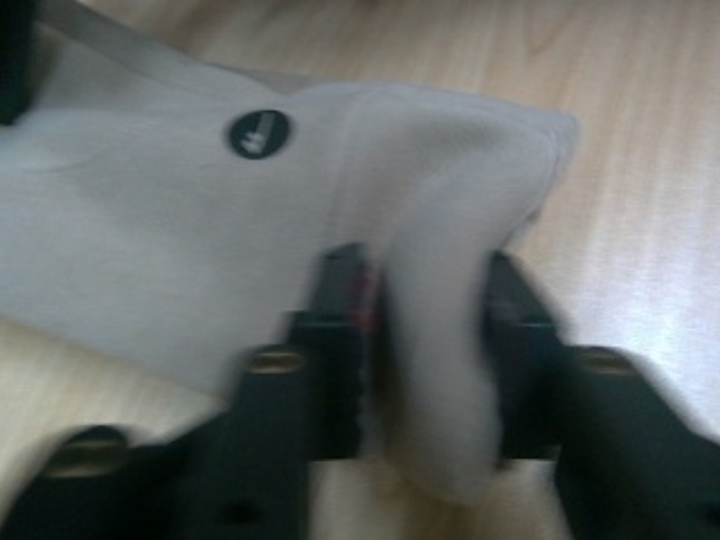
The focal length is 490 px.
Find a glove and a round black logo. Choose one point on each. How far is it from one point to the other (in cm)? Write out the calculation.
Glove: at (127, 219), depth ≈ 12.7 cm
Round black logo: at (259, 133), depth ≈ 13.6 cm
Difference in the image plane ≈ 4.1 cm
Depth difference = 13.6 - 12.7 = 0.9 cm
Distance = √(difference in the image plane² + depth difference²) = √(4.1² + 0.9²) = 4.2 cm
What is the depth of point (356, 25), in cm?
16.0
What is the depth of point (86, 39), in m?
0.157
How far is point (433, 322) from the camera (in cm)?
9.4
